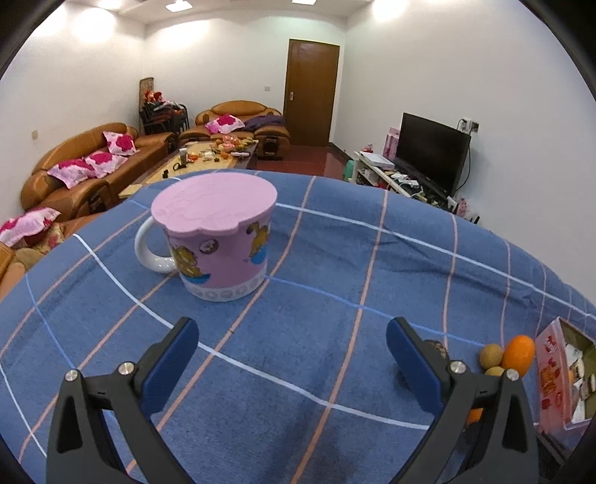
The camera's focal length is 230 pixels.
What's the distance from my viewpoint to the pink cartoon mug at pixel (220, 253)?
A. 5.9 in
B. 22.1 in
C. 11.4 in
A
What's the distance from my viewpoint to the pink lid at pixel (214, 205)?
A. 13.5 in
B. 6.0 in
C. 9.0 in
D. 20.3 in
B
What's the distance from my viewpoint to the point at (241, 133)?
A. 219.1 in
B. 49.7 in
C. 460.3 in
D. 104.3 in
D
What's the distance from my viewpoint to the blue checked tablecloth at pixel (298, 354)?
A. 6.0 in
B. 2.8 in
A
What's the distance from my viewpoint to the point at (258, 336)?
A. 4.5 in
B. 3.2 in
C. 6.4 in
C
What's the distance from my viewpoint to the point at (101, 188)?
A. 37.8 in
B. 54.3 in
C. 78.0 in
B
